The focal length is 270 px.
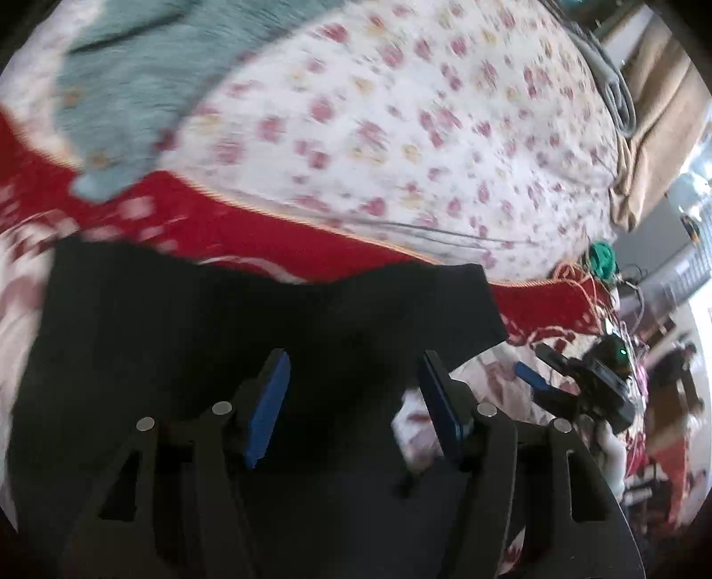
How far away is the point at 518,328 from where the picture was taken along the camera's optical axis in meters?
0.43

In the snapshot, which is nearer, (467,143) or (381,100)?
(381,100)

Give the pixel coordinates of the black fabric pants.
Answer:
[249, 321]

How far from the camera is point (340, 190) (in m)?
0.30

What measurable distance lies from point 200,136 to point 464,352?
0.37 metres

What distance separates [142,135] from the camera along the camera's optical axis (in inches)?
7.10

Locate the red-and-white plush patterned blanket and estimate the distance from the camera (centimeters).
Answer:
[276,241], 27.4 centimeters

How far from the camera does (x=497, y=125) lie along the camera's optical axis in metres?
0.33

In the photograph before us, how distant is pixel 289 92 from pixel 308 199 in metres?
0.13

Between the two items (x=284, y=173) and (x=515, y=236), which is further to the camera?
(x=515, y=236)

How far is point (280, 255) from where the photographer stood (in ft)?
0.86

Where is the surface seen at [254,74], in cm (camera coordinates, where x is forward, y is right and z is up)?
(21.0, -10.4, 23.0)

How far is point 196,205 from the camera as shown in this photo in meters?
0.25

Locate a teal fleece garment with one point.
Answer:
(134, 85)

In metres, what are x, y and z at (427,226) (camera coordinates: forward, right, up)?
(0.351, 0.100, 0.086)

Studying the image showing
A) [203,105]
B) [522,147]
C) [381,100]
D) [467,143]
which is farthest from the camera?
[522,147]

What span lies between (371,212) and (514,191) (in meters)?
0.27

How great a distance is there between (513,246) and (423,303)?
29.4cm

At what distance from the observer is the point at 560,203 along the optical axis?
43.9 cm

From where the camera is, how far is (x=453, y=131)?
31.2cm
